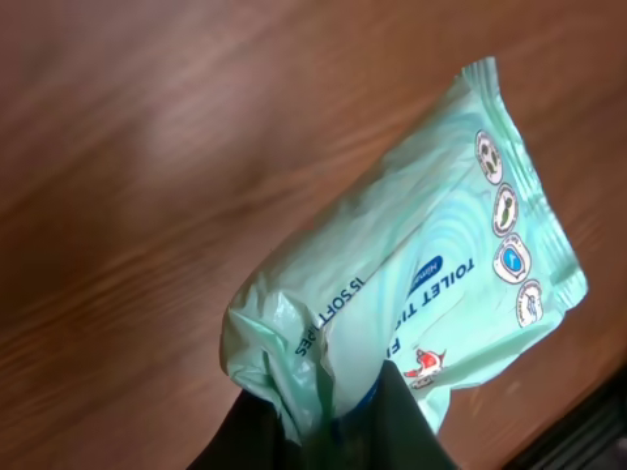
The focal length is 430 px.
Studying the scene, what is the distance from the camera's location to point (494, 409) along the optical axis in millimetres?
400

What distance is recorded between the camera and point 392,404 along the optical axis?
71 mm

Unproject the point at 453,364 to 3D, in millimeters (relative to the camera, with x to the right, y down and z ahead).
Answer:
(36, 34, 109)

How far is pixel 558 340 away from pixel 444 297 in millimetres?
381

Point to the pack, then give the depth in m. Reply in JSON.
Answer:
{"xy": [431, 287], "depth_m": 0.102}

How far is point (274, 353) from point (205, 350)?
22.4 cm

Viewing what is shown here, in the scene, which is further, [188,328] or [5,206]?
[188,328]

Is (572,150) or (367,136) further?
(572,150)

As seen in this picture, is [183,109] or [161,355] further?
[161,355]

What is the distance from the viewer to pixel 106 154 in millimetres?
239

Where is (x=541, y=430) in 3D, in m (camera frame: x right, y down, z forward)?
(0.236, 0.203, 0.434)

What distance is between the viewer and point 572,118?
1.174 ft

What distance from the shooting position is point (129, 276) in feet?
0.845

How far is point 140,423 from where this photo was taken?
0.919 ft

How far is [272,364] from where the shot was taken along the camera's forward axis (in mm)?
78

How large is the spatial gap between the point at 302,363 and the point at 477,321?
5.5cm

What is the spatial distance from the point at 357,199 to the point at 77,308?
222 mm

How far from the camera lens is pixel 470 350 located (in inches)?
4.37
